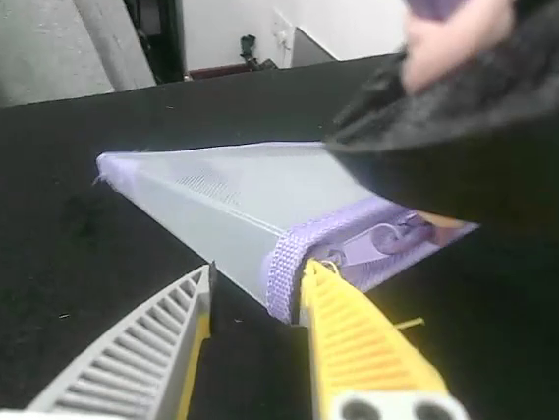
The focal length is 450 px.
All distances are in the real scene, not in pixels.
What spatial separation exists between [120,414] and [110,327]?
17.6 cm

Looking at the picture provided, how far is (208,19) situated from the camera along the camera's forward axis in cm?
151.5

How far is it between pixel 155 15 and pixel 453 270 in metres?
1.493

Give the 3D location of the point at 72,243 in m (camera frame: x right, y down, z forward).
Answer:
(-0.130, 0.021, 0.277)

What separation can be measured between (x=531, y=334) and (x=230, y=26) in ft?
4.961

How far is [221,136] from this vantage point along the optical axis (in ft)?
1.198

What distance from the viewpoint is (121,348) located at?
90 millimetres

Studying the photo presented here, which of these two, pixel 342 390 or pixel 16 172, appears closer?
pixel 342 390

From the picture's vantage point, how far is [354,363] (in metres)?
0.088

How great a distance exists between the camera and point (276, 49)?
4.899 ft

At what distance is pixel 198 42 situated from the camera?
1563 millimetres

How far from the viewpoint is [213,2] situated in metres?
1.481

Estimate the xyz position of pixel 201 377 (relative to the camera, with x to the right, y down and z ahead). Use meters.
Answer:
(-0.038, 0.083, 0.222)

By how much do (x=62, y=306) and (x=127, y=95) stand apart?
214 mm

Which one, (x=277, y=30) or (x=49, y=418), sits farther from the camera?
(x=277, y=30)

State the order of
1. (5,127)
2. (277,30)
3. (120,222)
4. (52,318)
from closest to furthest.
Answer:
(52,318), (120,222), (5,127), (277,30)

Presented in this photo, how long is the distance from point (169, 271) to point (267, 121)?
17.3 cm

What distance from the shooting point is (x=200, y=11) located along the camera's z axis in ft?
4.900

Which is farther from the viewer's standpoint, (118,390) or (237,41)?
(237,41)

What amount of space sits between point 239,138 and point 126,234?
0.128 meters

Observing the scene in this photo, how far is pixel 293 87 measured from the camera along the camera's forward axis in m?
0.425

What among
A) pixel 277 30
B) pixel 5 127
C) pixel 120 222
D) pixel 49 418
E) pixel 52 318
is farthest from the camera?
pixel 277 30

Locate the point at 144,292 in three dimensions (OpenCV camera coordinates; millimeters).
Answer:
(-77, 47, 255)
